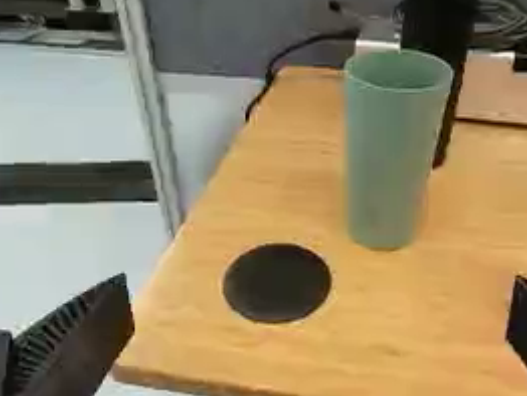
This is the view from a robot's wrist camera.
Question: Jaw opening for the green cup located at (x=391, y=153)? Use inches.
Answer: 2.8 inches

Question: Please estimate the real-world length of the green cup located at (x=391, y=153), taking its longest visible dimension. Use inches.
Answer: 7.1 inches

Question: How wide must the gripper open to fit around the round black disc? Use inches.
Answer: 3.6 inches

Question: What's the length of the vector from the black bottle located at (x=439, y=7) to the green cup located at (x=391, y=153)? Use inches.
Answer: 7.0 inches

